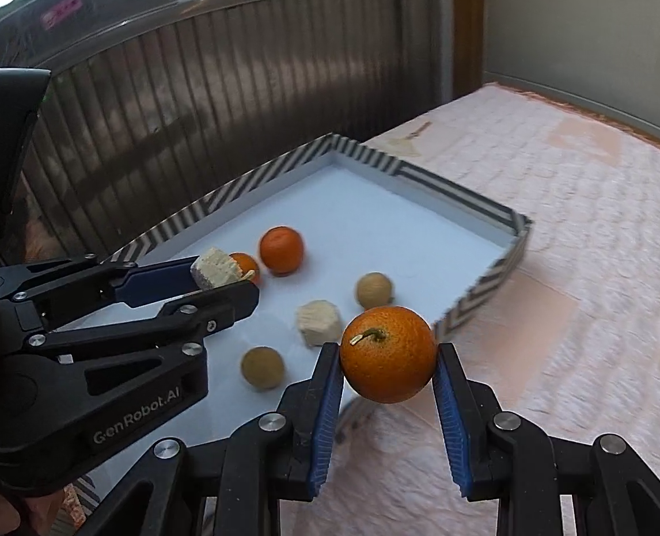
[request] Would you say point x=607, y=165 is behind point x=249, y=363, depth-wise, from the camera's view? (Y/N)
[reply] Y.
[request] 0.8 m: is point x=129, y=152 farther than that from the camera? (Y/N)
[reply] N.
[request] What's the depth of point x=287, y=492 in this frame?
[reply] 0.066 m.
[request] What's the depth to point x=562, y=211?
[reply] 0.272 m.
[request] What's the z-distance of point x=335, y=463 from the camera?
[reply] 0.163 m.
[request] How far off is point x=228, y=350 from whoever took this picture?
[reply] 0.221 m.
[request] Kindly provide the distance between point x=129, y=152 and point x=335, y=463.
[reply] 0.381 m.
